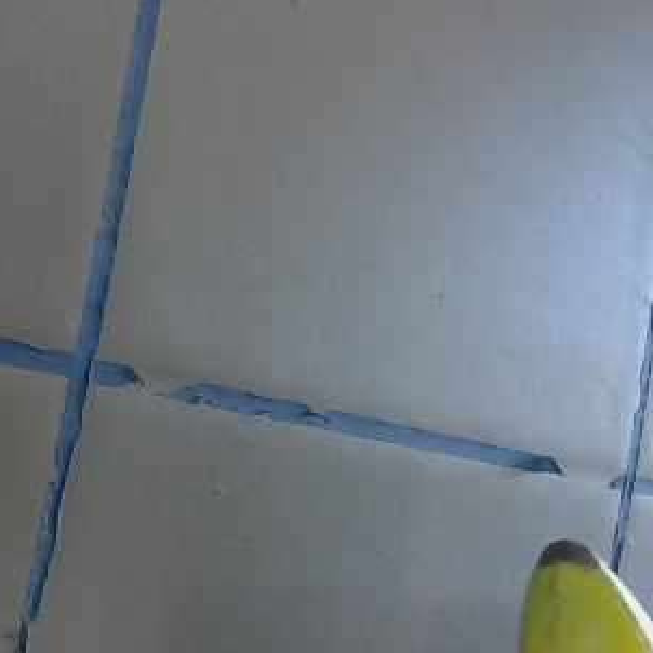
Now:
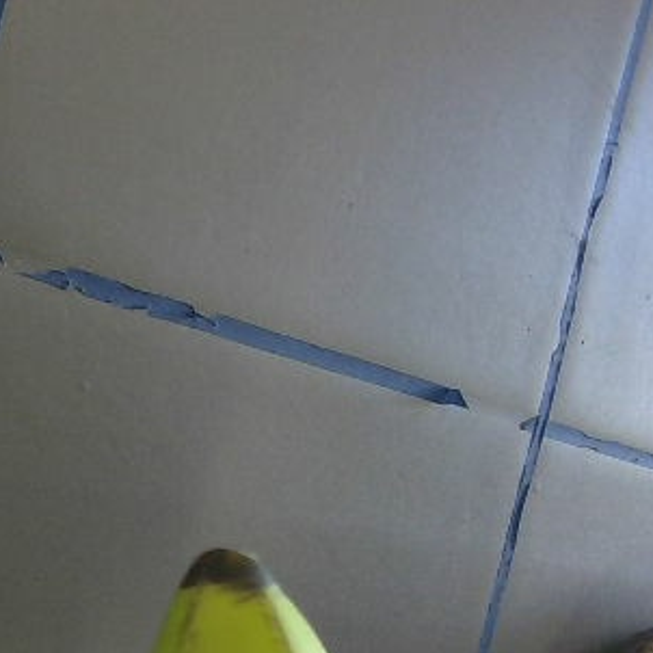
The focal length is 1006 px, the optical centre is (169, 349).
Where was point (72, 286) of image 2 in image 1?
[203, 400]
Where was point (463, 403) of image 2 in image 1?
[557, 469]
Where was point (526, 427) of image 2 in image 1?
[616, 485]
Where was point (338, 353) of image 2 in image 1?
[440, 435]
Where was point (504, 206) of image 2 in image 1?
[579, 280]
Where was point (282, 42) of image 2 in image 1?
[370, 155]
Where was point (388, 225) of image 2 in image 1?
[475, 311]
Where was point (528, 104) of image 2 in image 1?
[593, 183]
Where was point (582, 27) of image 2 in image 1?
[636, 105]
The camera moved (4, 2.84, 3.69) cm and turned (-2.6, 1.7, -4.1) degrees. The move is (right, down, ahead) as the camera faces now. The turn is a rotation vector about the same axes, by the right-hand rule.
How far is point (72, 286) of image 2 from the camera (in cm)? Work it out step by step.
Match in image 1: (203, 400)
Lens distortion: small
Corrected for the turn = (203, 400) rotated by (2.6, -1.7, 4.1) degrees = (171, 356)
Disparity in x = 171 - 72 = 99 px
Pixels from centre = 171 - 169 = 2 px
Depth = (focal length * move right - pixels from centre * move ahead) / disparity = (1006 * 4 - 2 * 3.69) / 99 = (4024 - 7.38) / 99 = 4016.62 / 99 = 40.6 cm
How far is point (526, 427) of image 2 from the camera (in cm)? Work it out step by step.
Match in image 1: (616, 485)
Lens distortion: small
Corrected for the turn = (616, 485) rotated by (2.6, -1.7, 4.1) degrees = (569, 467)
Disparity in x = 569 - 526 = 43 px
Pixels from centre = 569 - 169 = 400 px
Depth = (focal length * move right - pixels from centre * move ahead) / disparity = (1006 * 4 - 400 * 3.69) / 43 = (4024 - 1476) / 43 = 2548 / 43 = 59.3 cm
